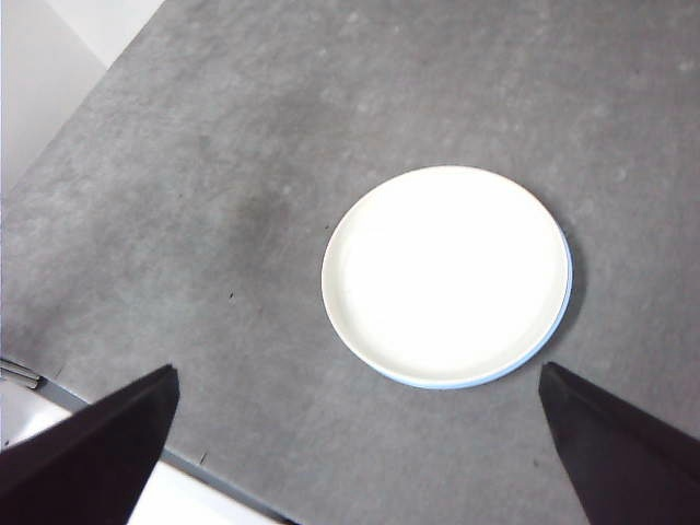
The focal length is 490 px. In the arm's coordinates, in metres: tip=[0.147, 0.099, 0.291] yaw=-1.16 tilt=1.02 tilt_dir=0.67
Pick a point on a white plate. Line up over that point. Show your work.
White plate: pixel (445, 273)
Going straight down, the gripper lands at: (510, 518)
Gap right in the image ≈ -0.023 m
Gap up in the image ≈ 0.191 m
Image right, in the arm's axes = (cos(yaw), sin(yaw)) = (cos(-1.16), sin(-1.16)) = (0.399, -0.917)
Image up, in the arm's axes = (-sin(yaw), cos(yaw)) = (0.917, 0.399)
Move = gap right × image right + gap up × image up = -0.023 × (0.399, -0.917) + 0.191 × (0.917, 0.399) = (0.166, 0.097) m
Target = tip + move = (0.147, 0.099) + (0.166, 0.097) = (0.313, 0.196) m
Length of the move = √(0.166² + 0.097²) = 0.192 m
Already lined up (within 0.02 m)? 0.192 ≥ 0.02, so no
